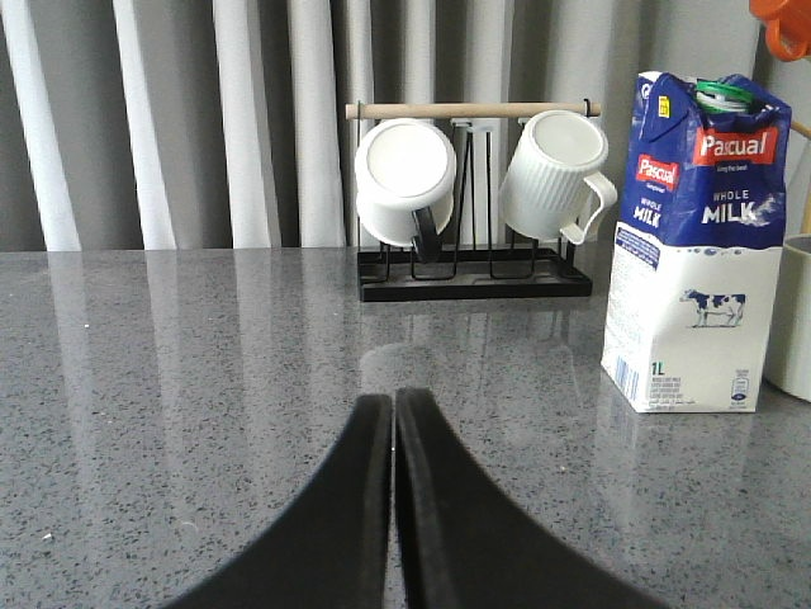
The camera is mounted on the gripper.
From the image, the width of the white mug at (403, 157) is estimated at 0.078 meters.
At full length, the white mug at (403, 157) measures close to 0.112 meters.
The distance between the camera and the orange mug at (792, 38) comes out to 0.583 meters.
